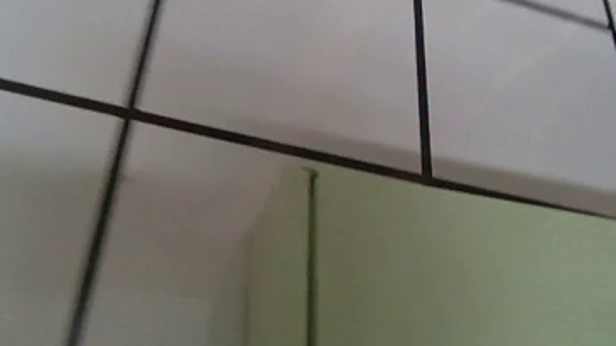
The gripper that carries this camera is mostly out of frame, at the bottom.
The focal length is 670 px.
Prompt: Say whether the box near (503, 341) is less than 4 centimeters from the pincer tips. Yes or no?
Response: No.

